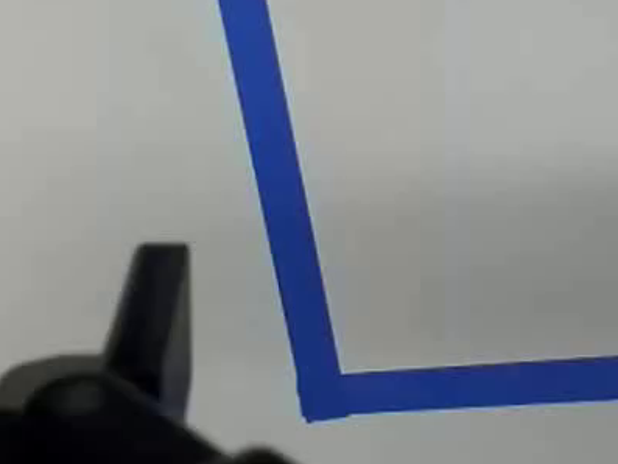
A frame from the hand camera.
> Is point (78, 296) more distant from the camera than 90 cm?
nope
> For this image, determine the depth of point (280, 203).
56.5 cm
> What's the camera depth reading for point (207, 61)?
54.5 cm
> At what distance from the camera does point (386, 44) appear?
52.2 cm
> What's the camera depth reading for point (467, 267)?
55.5 cm
